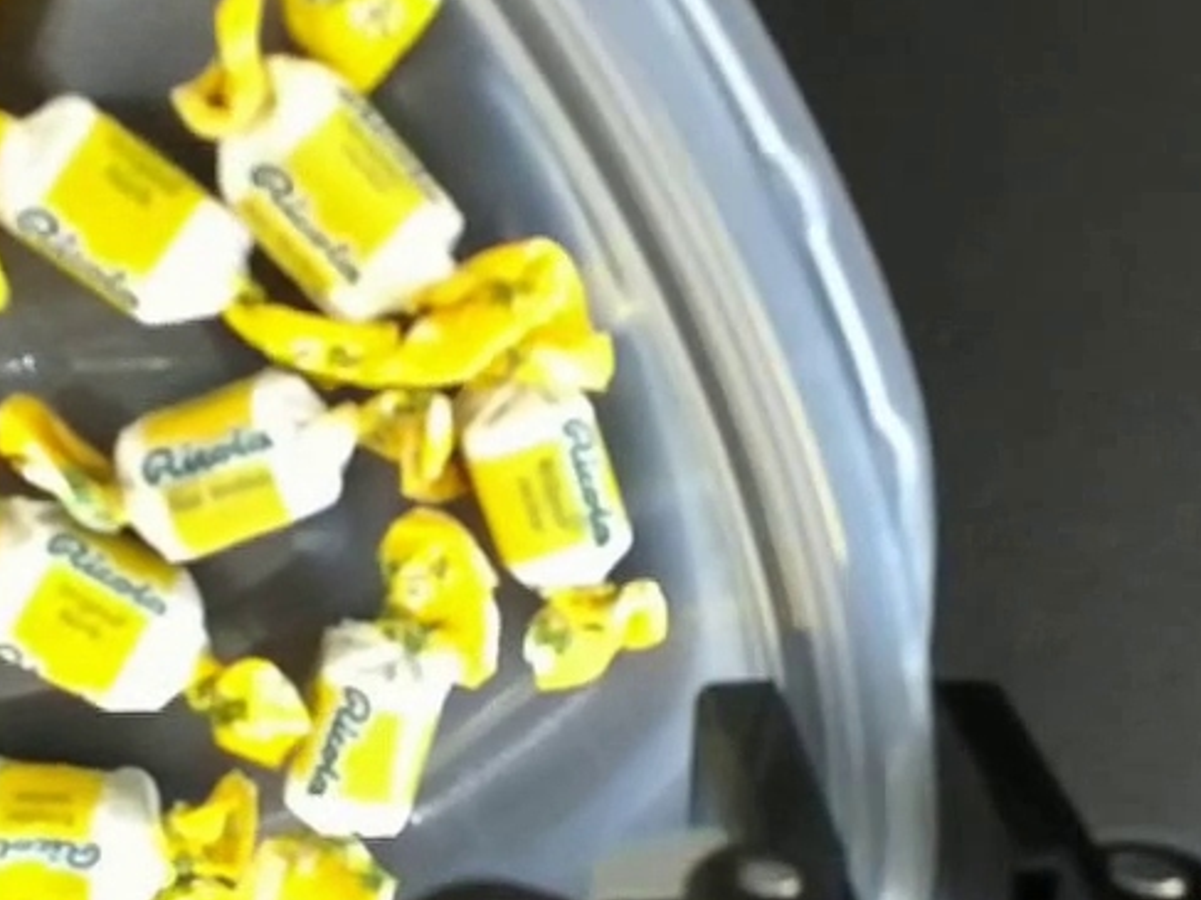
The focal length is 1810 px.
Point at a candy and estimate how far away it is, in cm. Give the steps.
Position in the image: (109, 218)
Edges: (5, 135), (230, 300)
Apparent span = sqrt((230 - 5)^2 + (300 - 135)^2) = 279 px
Physical span: about 2.7 cm
Depth = focal length * physical span / apparent span = 1810 * 2.7 / 279 = 17.5 cm
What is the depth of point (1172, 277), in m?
0.211
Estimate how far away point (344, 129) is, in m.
0.180
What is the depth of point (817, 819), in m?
0.140
